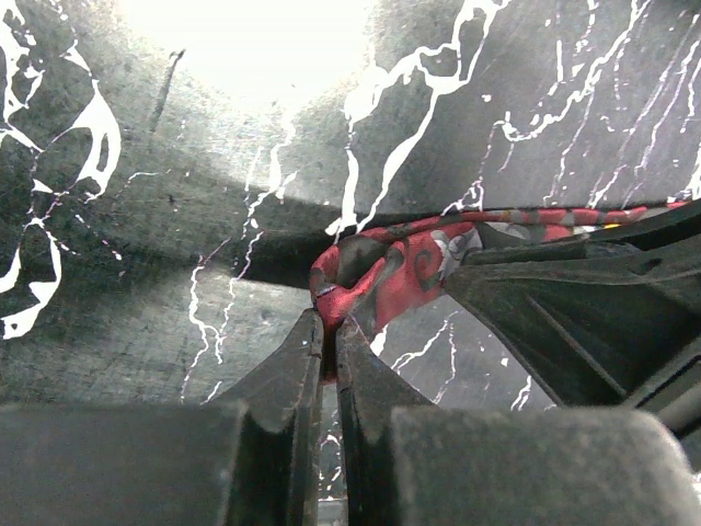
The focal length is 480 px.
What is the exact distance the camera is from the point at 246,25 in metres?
0.14

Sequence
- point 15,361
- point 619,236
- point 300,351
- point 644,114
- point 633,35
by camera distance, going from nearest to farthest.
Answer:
point 300,351 → point 15,361 → point 619,236 → point 633,35 → point 644,114

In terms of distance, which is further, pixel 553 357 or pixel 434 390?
pixel 434 390

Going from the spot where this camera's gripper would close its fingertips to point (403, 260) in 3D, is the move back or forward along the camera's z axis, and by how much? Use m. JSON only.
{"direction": "forward", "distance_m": 0.028}

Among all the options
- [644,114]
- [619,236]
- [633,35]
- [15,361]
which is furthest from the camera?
[644,114]

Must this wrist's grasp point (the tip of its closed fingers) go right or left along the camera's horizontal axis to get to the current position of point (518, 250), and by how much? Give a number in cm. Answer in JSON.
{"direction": "right", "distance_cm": 7.5}

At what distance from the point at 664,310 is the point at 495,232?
0.08 m

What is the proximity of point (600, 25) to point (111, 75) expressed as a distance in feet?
0.66

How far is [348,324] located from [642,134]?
218 millimetres

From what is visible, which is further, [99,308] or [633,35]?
[633,35]

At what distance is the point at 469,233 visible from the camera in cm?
20.8

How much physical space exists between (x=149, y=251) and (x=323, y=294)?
0.194ft

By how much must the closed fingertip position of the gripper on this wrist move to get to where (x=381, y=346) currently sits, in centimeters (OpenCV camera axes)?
(2.1, 2.0, 7.2)

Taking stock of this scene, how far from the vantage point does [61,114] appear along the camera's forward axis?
0.412ft

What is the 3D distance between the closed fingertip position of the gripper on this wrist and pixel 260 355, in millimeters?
53

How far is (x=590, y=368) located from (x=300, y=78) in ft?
0.46

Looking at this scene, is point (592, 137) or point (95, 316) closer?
point (95, 316)

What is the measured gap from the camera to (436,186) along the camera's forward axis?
200mm

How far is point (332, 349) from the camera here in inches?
5.06

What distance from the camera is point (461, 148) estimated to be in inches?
7.82

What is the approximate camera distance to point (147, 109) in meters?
0.14

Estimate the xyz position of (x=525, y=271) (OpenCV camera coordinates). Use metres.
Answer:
(0.063, 0.003, 0.174)

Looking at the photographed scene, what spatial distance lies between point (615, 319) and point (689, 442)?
0.04 metres

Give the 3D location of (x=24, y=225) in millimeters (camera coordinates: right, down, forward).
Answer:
(-93, -11, 131)

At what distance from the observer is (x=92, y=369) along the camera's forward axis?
157 millimetres

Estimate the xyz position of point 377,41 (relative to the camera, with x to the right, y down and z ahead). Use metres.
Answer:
(0.009, -0.076, 0.162)

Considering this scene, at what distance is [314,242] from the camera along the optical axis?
0.594 ft
